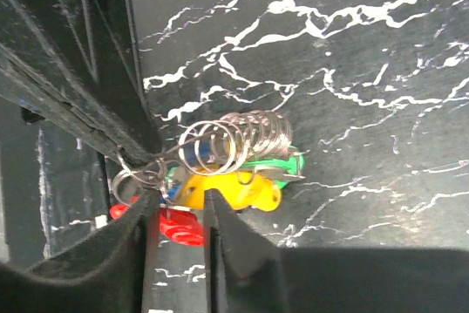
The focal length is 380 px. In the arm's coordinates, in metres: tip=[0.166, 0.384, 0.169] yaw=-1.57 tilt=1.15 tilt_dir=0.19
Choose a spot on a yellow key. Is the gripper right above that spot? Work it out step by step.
Yellow key: at (248, 191)
Spot straight below the gripper: (194, 199)
Error right in the picture ≈ 0.016 m
Error up in the picture ≈ 0.007 m
Picture right, in the arm's axes = (cos(yaw), sin(yaw)) = (cos(-1.57), sin(-1.57)) = (0.001, -1.000)
Picture up, in the arm's axes = (-sin(yaw), cos(yaw)) = (1.000, 0.001)
Move = error right * picture right + error up * picture up = 0.016 * (0.001, -1.000) + 0.007 * (1.000, 0.001) = (0.007, -0.016) m
Target = tip + move = (0.166, 0.384) + (0.007, -0.016) = (0.173, 0.368) m
Length of the move = sqrt(0.007^2 + (-0.016)^2) = 0.017 m
Lined up (within 0.02 m)? 0.017 < 0.02, so yes
